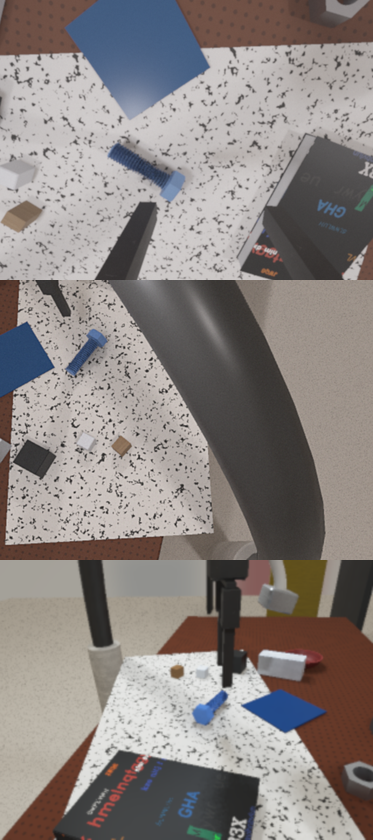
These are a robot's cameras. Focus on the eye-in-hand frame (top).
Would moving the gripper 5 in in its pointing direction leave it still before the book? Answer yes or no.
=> no
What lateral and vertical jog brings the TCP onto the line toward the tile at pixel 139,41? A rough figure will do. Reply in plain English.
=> To point right at the tile at pixel 139,41, I need to shift 2 in to the left and 5 in up.
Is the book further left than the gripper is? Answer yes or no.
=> no
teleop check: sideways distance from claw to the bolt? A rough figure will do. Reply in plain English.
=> Compared with the fingertips, the bolt sits off to the side by 2 in to the left.
